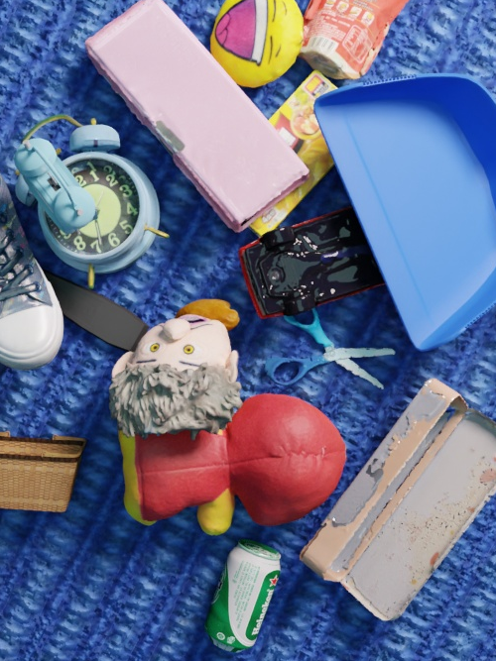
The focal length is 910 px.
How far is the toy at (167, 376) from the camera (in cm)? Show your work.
Opposite edges: (196, 300), (195, 433)
True span ≈ 12.1 cm
Span in the image = √((196 - 195)² + (433 - 300)²) = 133 px
Distance = focal length × true span / span in the image = 910 × 12.1 / 133 = 82.8 cm
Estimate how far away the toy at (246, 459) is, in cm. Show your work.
Opposite edges: (124, 459), (345, 459)
True span ≈ 20.9 cm
Span in the image = 345 - 124 = 221 px
Distance = focal length × true span / span in the image = 910 × 20.9 / 221 = 86.1 cm
